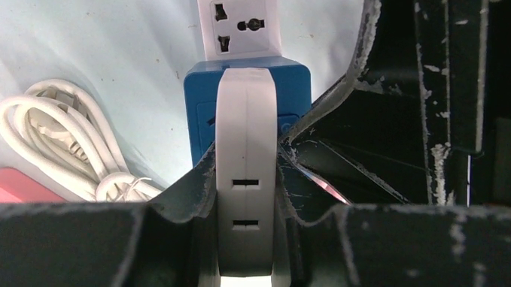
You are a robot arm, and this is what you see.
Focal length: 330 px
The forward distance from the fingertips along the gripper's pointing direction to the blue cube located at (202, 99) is 0.015 meters.
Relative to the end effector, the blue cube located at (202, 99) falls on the left.
